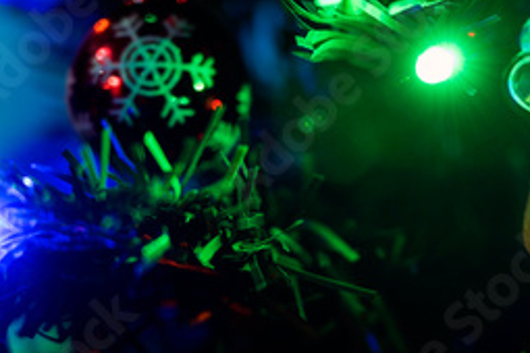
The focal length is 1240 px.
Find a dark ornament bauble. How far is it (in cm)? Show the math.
Position in the image: (152, 75)
Edge pixels: (67, 88), (240, 63)
Size in pixels = √((240 - 67)² + (88 - 63)²) = 175 px
Actual size ≈ 5.0 cm
Distance = focal length · actual size / size in pixels = 1240 · 5.0 / 175 = 35.4 cm
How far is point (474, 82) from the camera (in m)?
0.329
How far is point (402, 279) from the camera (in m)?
0.349
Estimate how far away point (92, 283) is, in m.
0.308
